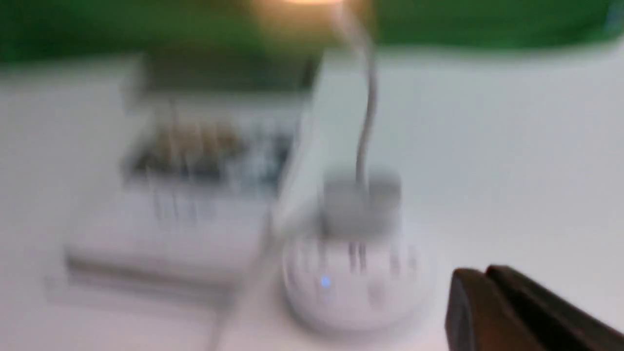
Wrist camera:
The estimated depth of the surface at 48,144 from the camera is 51.0 cm.
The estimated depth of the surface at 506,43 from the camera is 52.3 cm.
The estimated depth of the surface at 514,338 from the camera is 8.3 cm.
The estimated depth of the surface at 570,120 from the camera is 44.6 cm.
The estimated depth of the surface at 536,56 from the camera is 50.7 cm.
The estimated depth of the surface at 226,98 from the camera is 52.0 cm.
